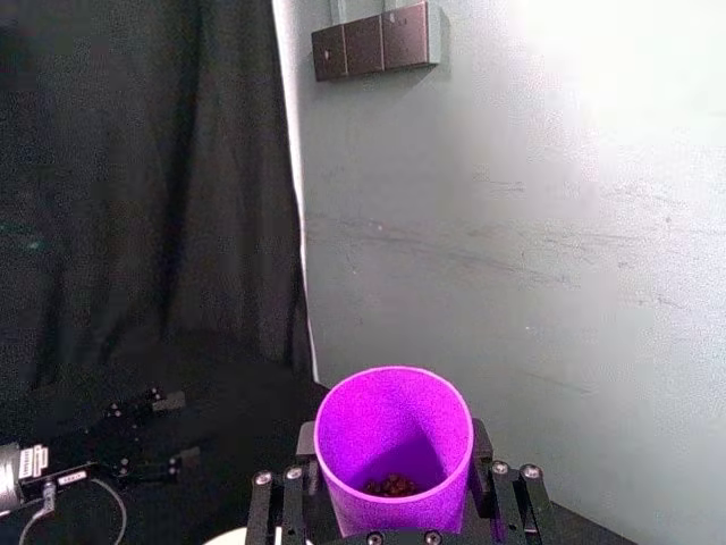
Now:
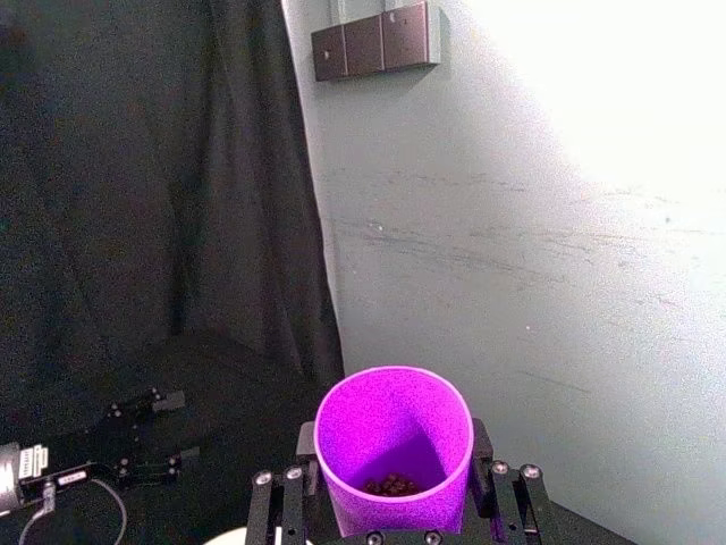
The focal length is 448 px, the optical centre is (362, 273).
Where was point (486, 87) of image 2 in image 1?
[486, 87]
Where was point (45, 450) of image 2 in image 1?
[46, 449]
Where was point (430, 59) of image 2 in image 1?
[430, 59]
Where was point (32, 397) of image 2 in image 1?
[31, 397]
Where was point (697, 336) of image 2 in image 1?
[696, 336]
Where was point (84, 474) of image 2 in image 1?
[84, 473]
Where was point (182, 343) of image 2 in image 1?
[181, 343]
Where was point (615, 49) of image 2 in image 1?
[615, 49]
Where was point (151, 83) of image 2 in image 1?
[150, 82]
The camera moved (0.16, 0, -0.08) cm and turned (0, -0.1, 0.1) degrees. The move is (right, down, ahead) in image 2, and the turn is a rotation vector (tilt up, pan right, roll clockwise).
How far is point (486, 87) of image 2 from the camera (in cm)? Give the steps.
In image 1: (486, 87)
Lens distortion: small
With the camera's turn undone = (486, 87) rotated by (0, 0.1, -0.1) degrees = (487, 87)
Parallax in x = 487 - 486 = 1 px, too small to triangulate
Estimated depth ≈ 68.8 cm
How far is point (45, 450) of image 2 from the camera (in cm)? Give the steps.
In image 1: (46, 449)
Lens distortion: small
With the camera's turn undone = (46, 449) rotated by (0, 0.1, -0.1) degrees = (47, 449)
Parallax in x = 47 - 45 = 2 px, too small to triangulate
Estimated depth ≈ 41.4 cm
